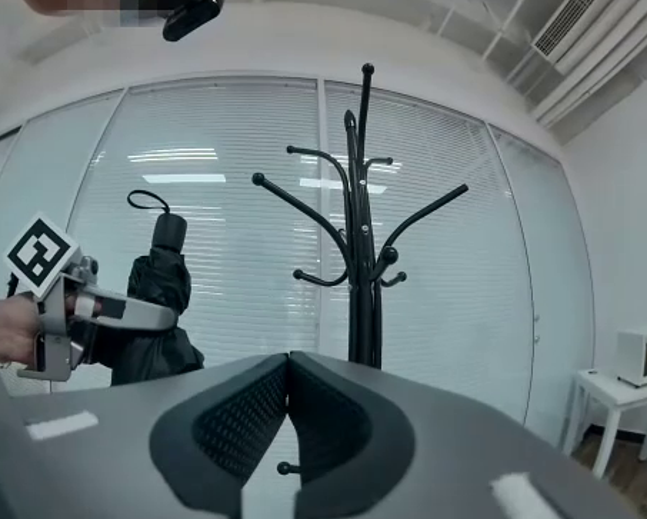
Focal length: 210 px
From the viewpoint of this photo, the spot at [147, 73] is 87.2 centimetres away.
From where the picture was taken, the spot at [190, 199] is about 81.5 centimetres away.
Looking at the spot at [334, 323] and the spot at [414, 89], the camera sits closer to the spot at [334, 323].
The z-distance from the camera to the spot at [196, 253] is 77.5 centimetres.
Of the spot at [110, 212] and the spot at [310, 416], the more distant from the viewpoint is the spot at [110, 212].
